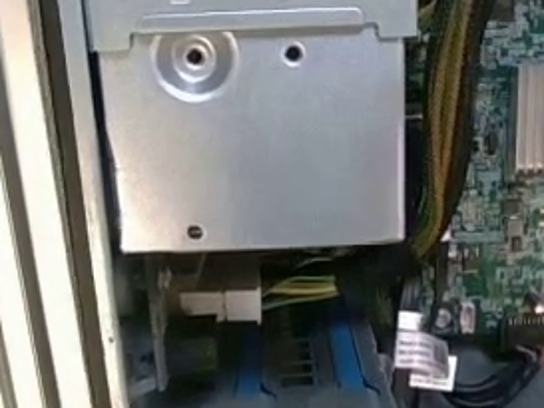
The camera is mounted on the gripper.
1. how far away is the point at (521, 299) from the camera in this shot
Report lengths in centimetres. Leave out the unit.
32.4
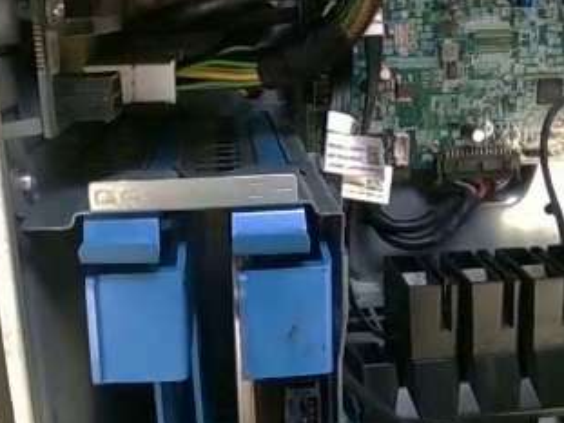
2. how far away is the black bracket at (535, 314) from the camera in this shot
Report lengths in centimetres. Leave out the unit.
23.2
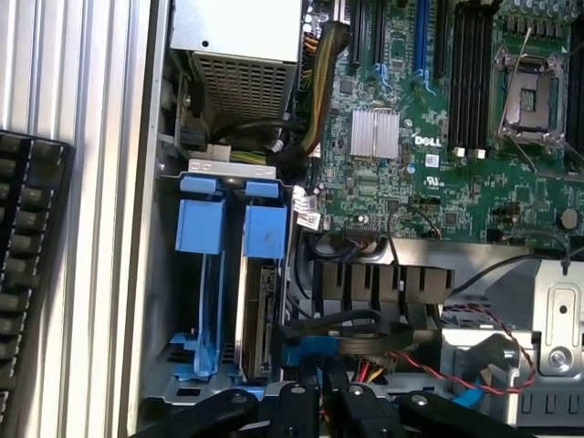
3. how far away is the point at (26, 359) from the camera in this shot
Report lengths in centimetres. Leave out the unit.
30.3
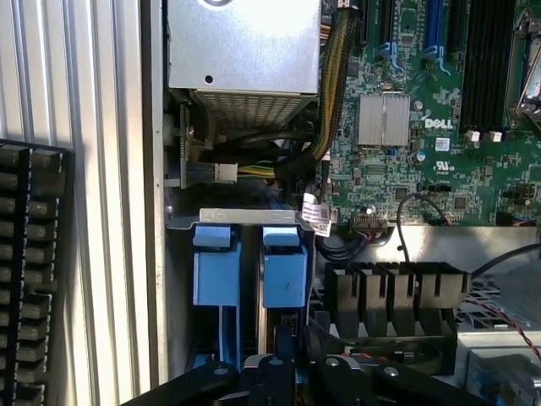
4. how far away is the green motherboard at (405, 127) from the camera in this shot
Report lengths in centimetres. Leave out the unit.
28.0
